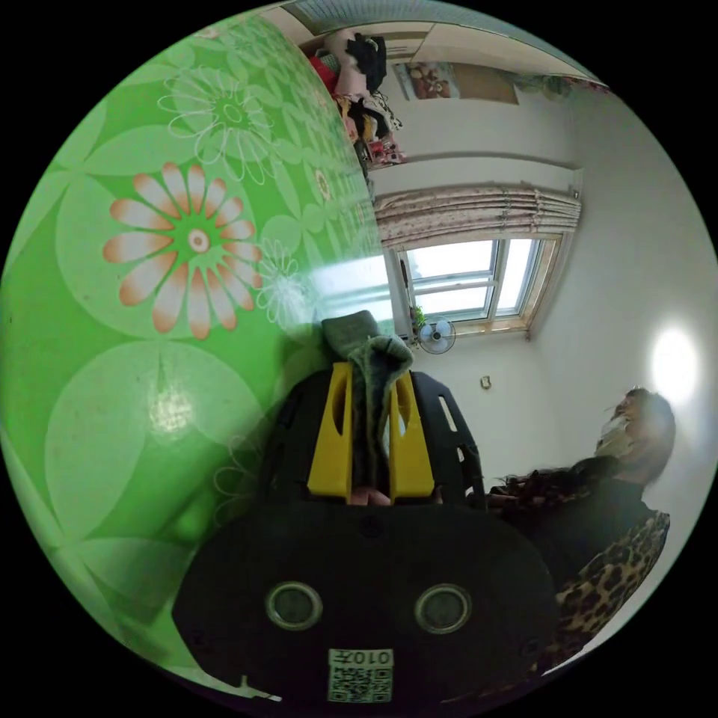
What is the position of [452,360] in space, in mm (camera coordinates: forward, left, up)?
(3147, -1441, 82)

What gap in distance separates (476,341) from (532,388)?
1.180 metres

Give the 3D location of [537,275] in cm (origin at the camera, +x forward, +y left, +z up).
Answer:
(220.9, -250.2, 128.5)

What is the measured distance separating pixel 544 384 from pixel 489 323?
133.1 centimetres

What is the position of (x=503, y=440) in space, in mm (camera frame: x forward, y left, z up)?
(2396, -1943, -1019)

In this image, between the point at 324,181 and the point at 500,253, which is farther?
the point at 500,253

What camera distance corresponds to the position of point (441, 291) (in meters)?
2.863

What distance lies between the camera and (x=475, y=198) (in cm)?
140.2

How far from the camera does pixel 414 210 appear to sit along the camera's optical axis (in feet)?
5.284

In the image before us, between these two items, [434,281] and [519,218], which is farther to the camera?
[434,281]

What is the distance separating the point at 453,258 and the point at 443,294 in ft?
1.912

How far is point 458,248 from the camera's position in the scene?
2360 mm

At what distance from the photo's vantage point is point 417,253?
2513mm

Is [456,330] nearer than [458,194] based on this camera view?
No

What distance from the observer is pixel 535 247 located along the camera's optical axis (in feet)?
6.309

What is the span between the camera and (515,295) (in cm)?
273.2

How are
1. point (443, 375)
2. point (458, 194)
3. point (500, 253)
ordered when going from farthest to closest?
1. point (443, 375)
2. point (500, 253)
3. point (458, 194)

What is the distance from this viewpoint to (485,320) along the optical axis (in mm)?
3086

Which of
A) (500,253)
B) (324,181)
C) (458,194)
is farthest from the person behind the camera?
(500,253)

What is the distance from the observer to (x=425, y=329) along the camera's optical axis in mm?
2757

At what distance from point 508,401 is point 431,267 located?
7.289 ft

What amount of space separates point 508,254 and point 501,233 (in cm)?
75.6

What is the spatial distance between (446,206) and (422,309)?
1.761 m
